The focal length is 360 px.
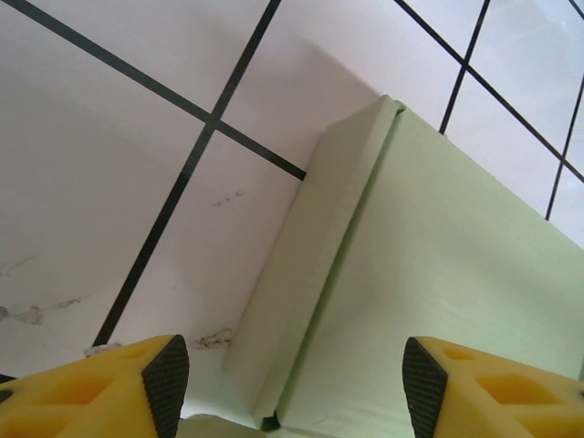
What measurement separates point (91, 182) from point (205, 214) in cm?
3.7

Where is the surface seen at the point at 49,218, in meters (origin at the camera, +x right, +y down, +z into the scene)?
(-0.072, -0.001, 0.108)

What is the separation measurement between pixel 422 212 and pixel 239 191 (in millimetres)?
64

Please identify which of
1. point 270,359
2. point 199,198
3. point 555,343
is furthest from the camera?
point 555,343

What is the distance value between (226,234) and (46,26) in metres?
0.09

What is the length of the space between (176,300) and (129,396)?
60 mm

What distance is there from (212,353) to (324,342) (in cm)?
4.7

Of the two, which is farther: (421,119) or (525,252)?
(525,252)

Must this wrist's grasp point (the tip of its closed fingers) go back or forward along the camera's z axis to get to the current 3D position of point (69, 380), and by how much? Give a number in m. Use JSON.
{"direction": "back", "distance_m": 0.024}

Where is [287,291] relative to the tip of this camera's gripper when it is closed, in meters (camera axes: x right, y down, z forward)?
(-0.002, -0.012, 0.018)

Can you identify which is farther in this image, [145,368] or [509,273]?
[509,273]

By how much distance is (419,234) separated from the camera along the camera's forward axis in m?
0.12

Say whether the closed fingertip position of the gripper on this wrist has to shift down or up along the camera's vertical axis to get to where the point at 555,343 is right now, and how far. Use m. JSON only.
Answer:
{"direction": "down", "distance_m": 0.019}

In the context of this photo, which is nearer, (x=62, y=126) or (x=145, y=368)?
(x=145, y=368)

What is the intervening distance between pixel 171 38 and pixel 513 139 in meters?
0.19

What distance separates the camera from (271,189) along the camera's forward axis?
0.14m

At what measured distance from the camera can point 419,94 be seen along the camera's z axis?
0.17m

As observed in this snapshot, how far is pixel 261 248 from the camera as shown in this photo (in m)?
0.14

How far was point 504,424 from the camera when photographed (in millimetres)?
54

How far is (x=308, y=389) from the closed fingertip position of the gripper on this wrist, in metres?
0.02

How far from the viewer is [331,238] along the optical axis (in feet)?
0.35

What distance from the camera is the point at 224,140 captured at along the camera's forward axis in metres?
0.13

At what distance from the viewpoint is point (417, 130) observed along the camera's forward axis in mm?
117

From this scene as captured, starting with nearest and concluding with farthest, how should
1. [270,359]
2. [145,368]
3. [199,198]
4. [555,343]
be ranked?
[145,368], [270,359], [199,198], [555,343]

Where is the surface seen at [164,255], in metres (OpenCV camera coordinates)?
(-0.042, 0.011, 0.122)

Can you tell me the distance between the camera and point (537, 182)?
21.5 cm

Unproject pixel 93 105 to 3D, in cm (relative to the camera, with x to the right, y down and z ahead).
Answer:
(-6.2, -3.7, 11.3)
